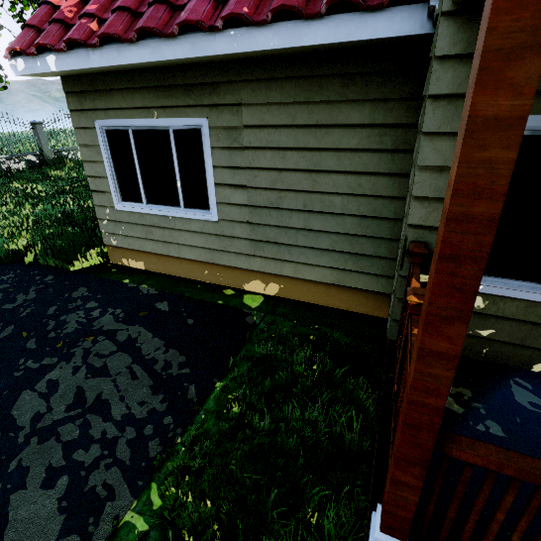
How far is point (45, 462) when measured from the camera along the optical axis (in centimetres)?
269

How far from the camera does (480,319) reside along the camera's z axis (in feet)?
9.46

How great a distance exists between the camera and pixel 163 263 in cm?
545

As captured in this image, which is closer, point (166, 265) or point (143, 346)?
point (143, 346)

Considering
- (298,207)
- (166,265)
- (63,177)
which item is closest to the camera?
(298,207)

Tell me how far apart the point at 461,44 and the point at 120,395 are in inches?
162

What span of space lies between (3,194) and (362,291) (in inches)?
462

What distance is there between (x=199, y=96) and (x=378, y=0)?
7.42 ft

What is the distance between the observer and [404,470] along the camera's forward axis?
1462 millimetres

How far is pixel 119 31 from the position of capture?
335 cm

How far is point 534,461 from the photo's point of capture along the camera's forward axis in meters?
1.28

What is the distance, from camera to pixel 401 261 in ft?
9.55

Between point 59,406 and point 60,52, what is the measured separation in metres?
4.13

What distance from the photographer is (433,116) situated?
2313 mm

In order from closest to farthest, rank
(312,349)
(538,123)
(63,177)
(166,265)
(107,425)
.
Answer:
(538,123)
(107,425)
(312,349)
(166,265)
(63,177)

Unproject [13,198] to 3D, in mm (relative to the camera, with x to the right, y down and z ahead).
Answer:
(-8228, -2328, 9972)

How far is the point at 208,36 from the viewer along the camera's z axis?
3.04m

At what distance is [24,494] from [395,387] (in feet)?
9.55

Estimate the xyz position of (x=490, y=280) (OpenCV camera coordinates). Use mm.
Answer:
(1876, 79, 2719)

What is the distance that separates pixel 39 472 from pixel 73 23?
16.2 ft

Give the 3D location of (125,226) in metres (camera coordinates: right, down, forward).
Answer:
(-2.49, -0.77, 5.39)

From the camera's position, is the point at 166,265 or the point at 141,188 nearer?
the point at 141,188

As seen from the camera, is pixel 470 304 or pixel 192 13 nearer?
pixel 470 304
